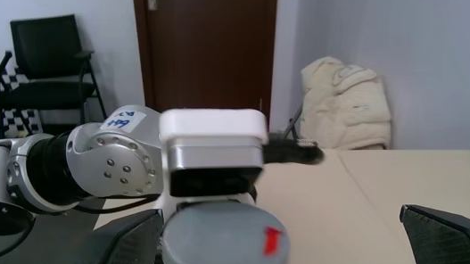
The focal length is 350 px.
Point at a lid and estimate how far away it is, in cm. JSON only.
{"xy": [227, 247], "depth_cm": 11.7}
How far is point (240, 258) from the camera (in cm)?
11.2
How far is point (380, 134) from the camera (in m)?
1.166
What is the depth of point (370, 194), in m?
0.578
